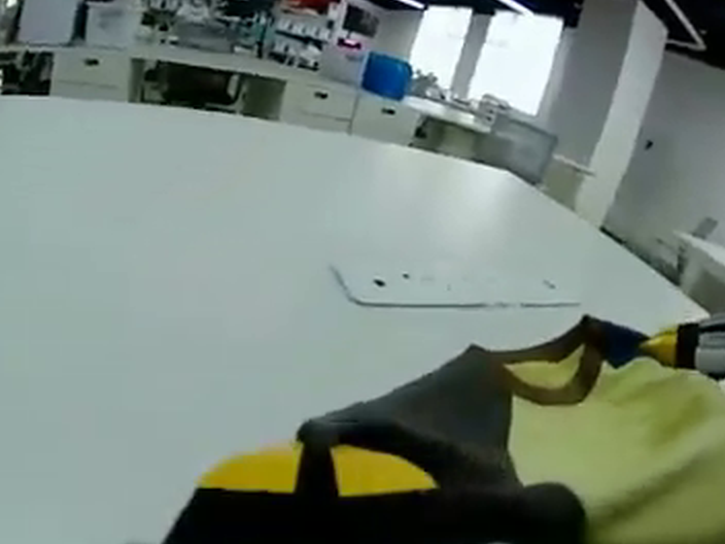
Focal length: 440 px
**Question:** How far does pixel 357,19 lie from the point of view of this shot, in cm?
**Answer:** 473.3 centimetres or so.

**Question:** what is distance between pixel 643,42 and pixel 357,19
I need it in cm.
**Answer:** I'd say 340.1 centimetres.

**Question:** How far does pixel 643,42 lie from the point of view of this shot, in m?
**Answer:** About 3.372 metres from the camera.

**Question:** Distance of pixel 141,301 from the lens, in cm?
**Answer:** That's 24.1 centimetres.

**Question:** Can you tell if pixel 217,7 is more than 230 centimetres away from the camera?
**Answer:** Yes.

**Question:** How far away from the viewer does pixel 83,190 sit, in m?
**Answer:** Its depth is about 0.340 metres.

